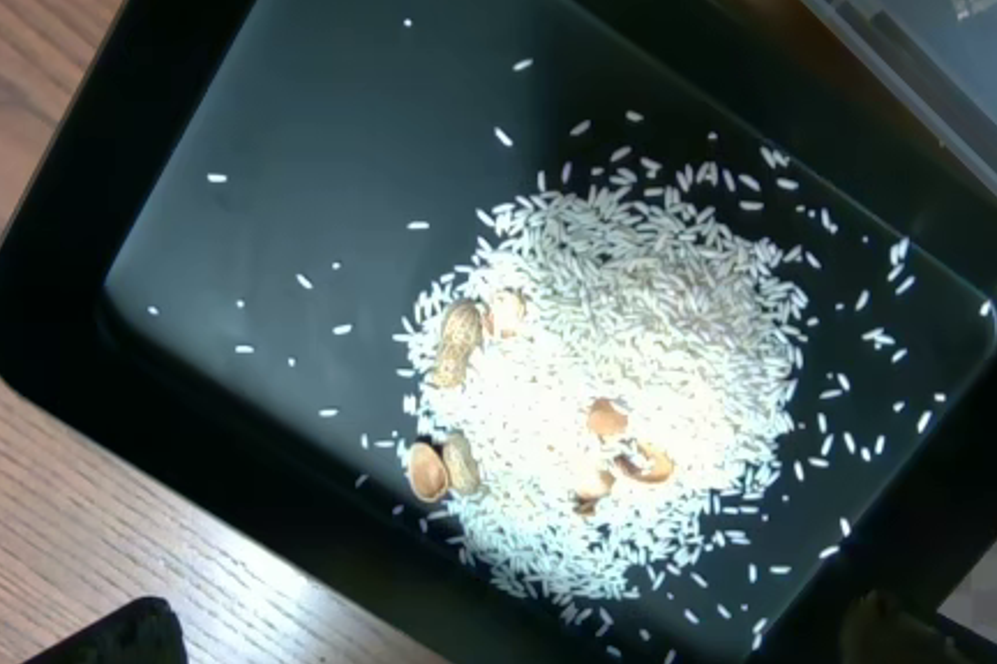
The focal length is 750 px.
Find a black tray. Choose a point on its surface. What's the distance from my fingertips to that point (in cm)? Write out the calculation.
Where the fingertips would meet: at (501, 636), depth: about 9.5 cm
Black tray: at (351, 107), depth: about 22.6 cm
Ahead = object depth - fingertip depth = 22.6 - 9.5 = 13.1 cm
Right of the fingertips: about -4.6 cm
Down from the fingertips: about -11.4 cm
Straight-line distance = sqrt(ahead^2 + right^2 + down^2) = sqrt(13.1^2 + (-4.6)^2 + (-11.4)^2) = 18.0 cm
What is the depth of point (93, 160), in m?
0.207
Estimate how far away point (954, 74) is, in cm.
21.4
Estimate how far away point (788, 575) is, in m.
0.251
